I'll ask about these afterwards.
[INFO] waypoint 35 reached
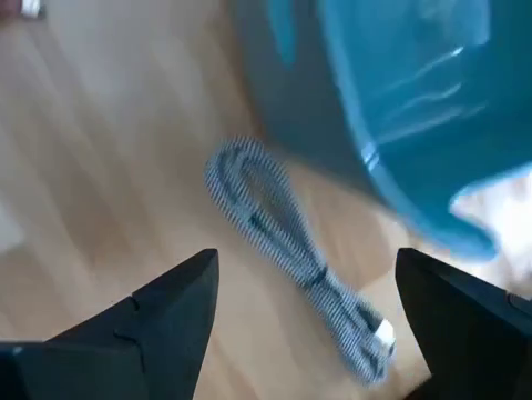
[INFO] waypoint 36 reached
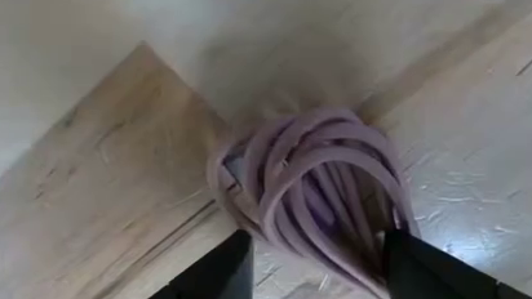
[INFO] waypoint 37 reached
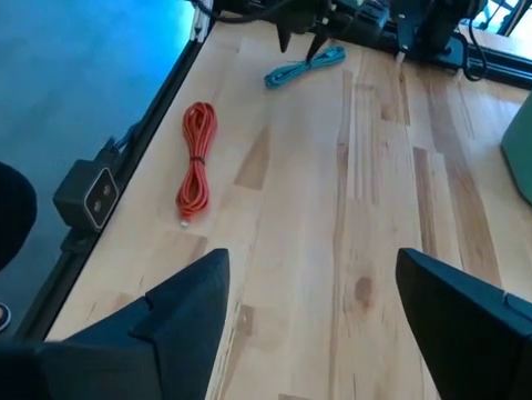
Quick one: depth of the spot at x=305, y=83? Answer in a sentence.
The scene depth at the spot at x=305, y=83 is 51.5 centimeters.
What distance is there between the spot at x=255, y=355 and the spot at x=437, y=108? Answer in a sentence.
The distance separating the spot at x=255, y=355 and the spot at x=437, y=108 is roughly 44.8 centimeters.
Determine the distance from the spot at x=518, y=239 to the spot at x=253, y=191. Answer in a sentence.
The distance of the spot at x=518, y=239 from the spot at x=253, y=191 is about 31.6 centimeters.
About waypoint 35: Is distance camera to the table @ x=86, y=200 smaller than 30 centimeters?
yes
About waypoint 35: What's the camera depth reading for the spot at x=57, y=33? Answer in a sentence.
The distance between the lens and the spot at x=57, y=33 is 16.0 centimeters.
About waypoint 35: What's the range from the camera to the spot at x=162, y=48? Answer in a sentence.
The scene depth at the spot at x=162, y=48 is 17.3 centimeters.
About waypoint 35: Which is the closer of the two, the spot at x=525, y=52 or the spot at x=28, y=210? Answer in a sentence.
Of the spot at x=28, y=210 and the spot at x=525, y=52, the one nearer the lens is the spot at x=28, y=210.
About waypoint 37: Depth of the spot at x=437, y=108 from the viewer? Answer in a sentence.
Measured from the camera, the spot at x=437, y=108 is 52.9 centimeters away.
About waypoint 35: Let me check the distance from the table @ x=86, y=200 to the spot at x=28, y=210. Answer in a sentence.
The estimated distance from the spot at x=28, y=210 to the table @ x=86, y=200 is 2.4 centimeters.
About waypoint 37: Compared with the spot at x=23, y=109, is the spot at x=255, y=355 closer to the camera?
yes
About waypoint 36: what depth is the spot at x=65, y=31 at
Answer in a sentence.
Relative to the camera, the spot at x=65, y=31 sits at a depth of 6.4 centimeters.
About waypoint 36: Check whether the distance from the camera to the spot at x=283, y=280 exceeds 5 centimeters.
yes
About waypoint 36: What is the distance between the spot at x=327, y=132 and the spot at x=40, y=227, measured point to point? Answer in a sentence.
A straight line from the spot at x=327, y=132 to the spot at x=40, y=227 would be 6.2 centimeters long.
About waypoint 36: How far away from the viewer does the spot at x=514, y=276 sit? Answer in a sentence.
The spot at x=514, y=276 lies at roughly 9.9 centimeters from the camera.
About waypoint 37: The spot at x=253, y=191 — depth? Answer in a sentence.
The estimated depth of the spot at x=253, y=191 from the camera is 39.0 centimeters.
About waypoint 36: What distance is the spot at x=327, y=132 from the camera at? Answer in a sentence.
From the lens, the spot at x=327, y=132 is about 7.4 centimeters away.
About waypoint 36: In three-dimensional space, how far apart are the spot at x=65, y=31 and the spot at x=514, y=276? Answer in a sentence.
A straight line from the spot at x=65, y=31 to the spot at x=514, y=276 would be 11.0 centimeters long.
